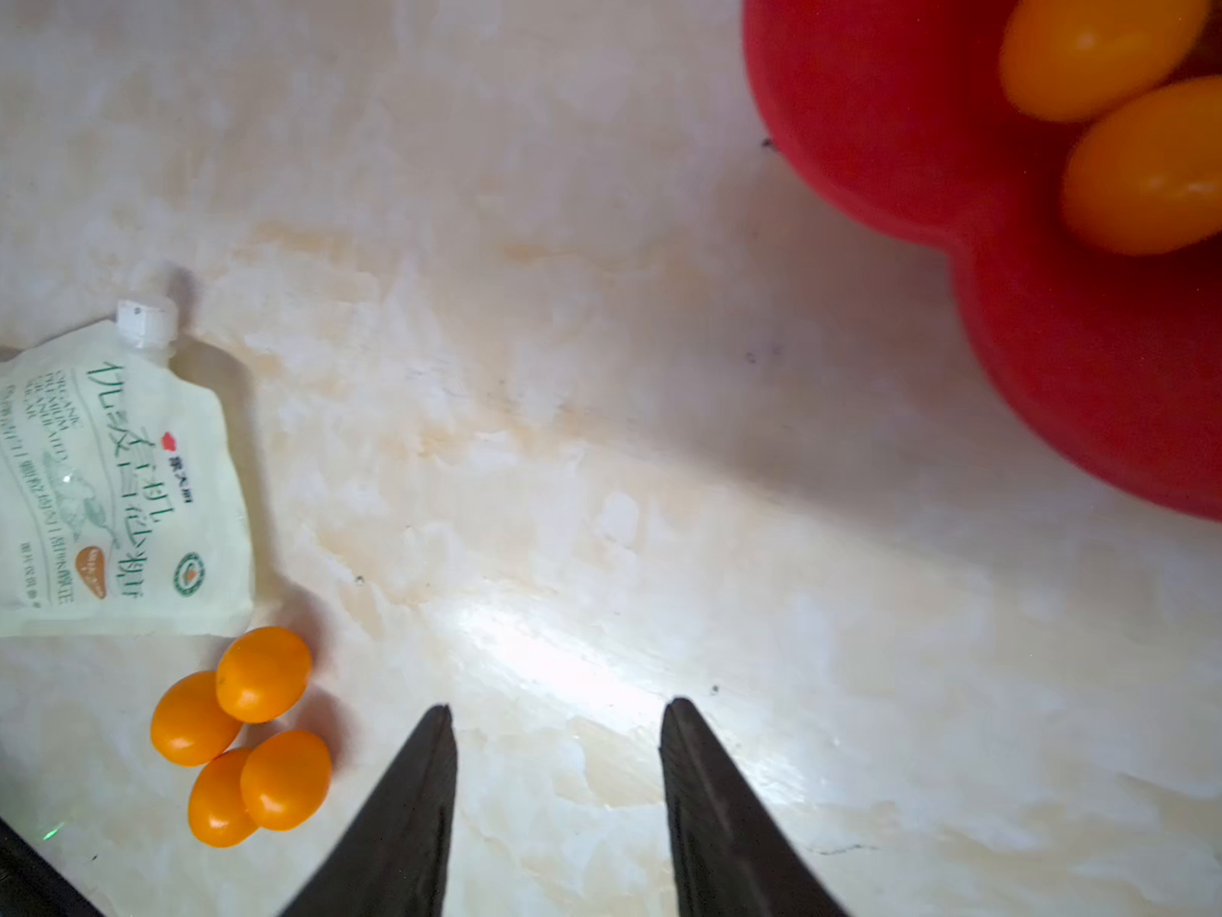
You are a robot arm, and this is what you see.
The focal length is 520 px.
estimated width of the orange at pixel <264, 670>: 33 millimetres
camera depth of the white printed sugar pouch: 250 millimetres
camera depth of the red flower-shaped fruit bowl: 104 millimetres
